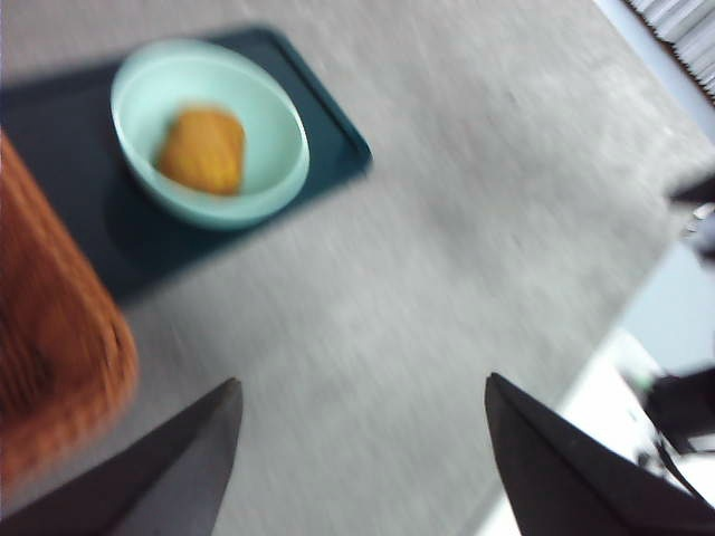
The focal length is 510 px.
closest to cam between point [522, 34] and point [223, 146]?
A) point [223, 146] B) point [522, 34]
A) point [223, 146]
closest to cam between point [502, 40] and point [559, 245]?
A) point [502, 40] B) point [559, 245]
B) point [559, 245]
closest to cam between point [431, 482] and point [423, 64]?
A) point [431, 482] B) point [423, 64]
A) point [431, 482]
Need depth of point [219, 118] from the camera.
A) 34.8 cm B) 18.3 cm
A) 34.8 cm
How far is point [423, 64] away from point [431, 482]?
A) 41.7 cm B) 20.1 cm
A) 41.7 cm
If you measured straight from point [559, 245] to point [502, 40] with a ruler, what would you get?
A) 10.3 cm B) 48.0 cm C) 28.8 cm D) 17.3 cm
C) 28.8 cm
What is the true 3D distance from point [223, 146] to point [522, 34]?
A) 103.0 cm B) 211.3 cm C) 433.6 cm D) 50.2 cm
D) 50.2 cm
